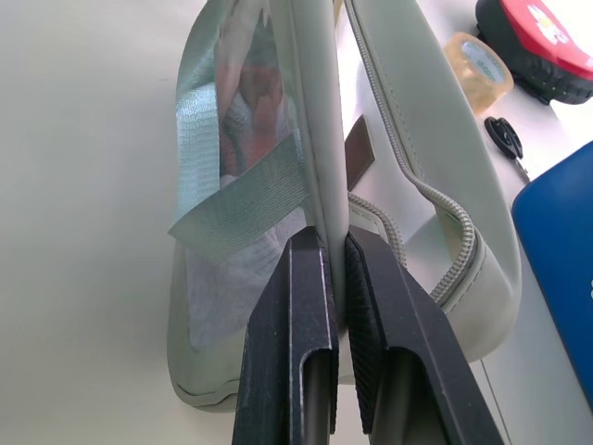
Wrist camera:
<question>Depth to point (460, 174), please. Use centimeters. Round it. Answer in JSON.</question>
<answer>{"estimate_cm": 12}</answer>
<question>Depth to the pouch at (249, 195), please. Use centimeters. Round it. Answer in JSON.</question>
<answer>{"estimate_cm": 12}</answer>
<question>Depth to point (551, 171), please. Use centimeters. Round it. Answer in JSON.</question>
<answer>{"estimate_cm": 37}</answer>
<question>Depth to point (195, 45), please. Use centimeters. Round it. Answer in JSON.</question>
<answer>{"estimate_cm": 18}</answer>
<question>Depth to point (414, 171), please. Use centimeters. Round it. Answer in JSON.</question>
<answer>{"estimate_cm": 12}</answer>
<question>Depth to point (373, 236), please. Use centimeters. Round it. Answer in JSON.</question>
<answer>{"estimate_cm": 8}</answer>
